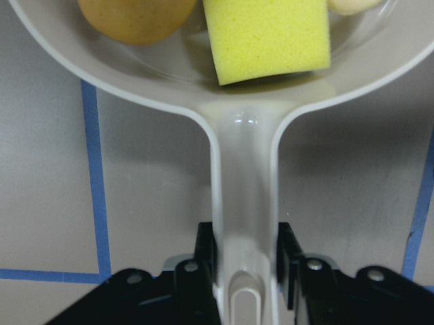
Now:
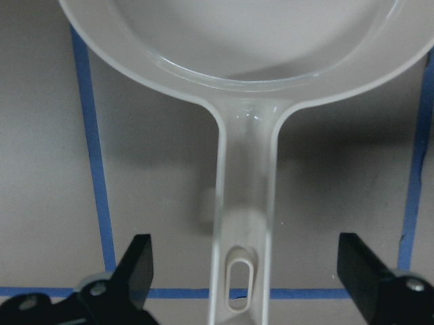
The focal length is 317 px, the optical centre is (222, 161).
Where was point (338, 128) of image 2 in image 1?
[354, 118]
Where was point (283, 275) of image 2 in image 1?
hidden
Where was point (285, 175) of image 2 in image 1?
[295, 165]
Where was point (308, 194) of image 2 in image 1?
[317, 186]
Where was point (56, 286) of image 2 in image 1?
[46, 270]
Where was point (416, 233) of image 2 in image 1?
[425, 230]
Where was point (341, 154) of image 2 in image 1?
[355, 145]
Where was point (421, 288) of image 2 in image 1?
on the gripper
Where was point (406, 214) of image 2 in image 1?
[416, 211]
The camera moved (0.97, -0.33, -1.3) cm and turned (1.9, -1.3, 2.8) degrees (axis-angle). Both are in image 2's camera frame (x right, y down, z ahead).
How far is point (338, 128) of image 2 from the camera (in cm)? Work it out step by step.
Same point in image 1: (354, 118)
Lens distortion: small
With the camera's turn undone = (354, 118) rotated by (-1.9, 1.3, -2.8) degrees = (360, 122)
Disparity in x = 360 - 338 = 22 px
Pixels from centre = 360 - 222 = 138 px
Depth = (focal length × move right - pixels from centre × move ahead) / disparity = (317 × 0.97 - 138 × (-1.3)) / 22 = (307.49 - (-179.4)) / 22 = 486.89 / 22 = 22.1 cm
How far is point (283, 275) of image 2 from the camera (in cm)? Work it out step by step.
Same point in image 1: hidden, so can't triangulate
Depth by eye ≈ 25.5 cm
